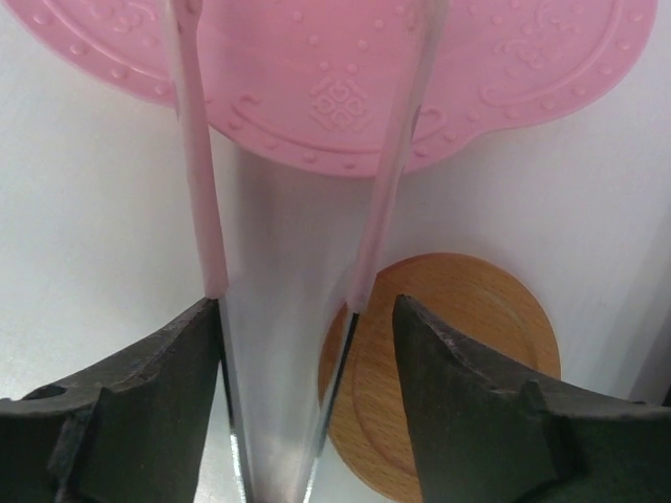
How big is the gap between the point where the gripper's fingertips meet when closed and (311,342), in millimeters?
16

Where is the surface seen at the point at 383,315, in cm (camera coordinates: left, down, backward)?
(-1.6, 2.2, -15.7)

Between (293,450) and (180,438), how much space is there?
66 mm

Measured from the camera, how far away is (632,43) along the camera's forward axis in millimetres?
163

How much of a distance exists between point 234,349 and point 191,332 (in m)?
0.047

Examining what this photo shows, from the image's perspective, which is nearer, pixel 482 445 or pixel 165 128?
pixel 482 445

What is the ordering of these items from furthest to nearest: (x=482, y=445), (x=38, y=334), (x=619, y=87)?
(x=619, y=87) → (x=38, y=334) → (x=482, y=445)

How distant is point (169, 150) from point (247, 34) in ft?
0.154

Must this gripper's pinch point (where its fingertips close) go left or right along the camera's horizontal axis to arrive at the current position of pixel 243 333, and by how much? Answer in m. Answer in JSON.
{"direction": "left", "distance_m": 0.022}

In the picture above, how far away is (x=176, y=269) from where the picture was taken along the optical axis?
0.487ft

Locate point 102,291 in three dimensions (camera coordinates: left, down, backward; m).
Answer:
(0.076, 0.013, -0.144)

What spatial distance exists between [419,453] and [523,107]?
0.387ft

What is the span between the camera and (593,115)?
7.17 inches

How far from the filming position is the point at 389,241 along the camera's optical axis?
0.536 feet

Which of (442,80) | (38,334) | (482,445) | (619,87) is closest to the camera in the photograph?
(482,445)

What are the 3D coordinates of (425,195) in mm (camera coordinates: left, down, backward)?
(-32, -20, -167)

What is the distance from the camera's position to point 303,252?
15.7 cm

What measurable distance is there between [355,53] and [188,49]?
56 mm

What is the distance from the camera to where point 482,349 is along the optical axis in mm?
101

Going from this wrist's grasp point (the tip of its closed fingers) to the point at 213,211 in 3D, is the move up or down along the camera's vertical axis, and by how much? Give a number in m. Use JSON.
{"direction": "up", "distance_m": 0.031}

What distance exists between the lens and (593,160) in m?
0.182

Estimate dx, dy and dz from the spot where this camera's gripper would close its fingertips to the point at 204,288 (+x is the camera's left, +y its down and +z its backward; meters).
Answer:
(0.035, -0.004, -0.001)

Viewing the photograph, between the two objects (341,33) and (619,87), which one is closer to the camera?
(341,33)

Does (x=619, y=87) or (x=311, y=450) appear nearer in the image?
(x=311, y=450)

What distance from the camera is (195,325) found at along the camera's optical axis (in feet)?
0.366

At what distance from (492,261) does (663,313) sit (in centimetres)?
7.8

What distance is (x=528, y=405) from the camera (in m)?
0.067
